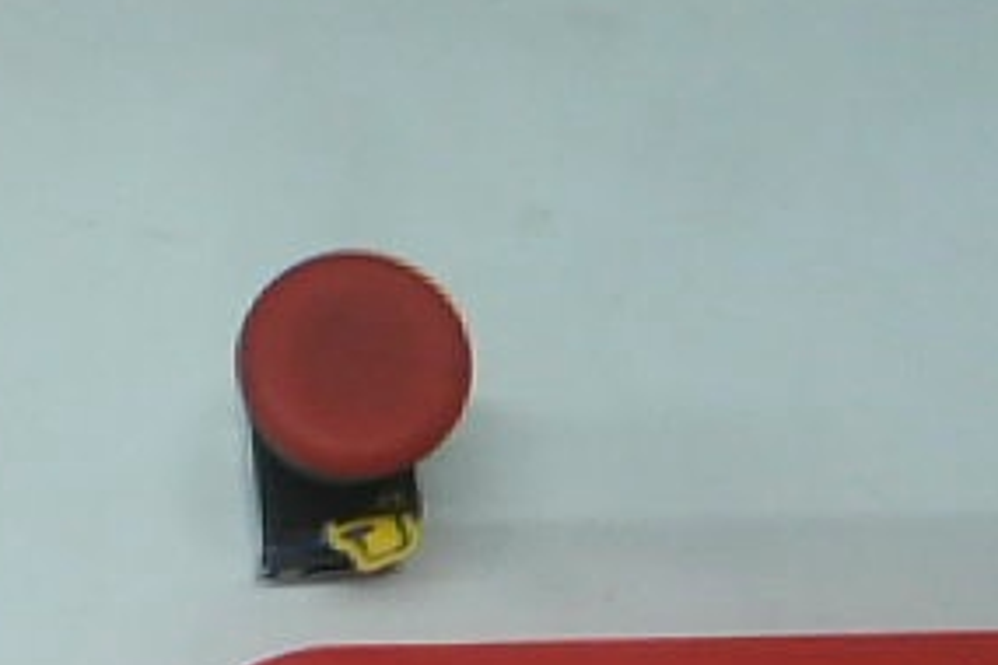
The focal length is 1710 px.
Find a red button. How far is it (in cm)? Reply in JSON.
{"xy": [351, 344], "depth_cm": 28.1}
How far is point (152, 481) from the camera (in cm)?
34.8
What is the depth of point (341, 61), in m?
0.388
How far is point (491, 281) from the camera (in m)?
0.372
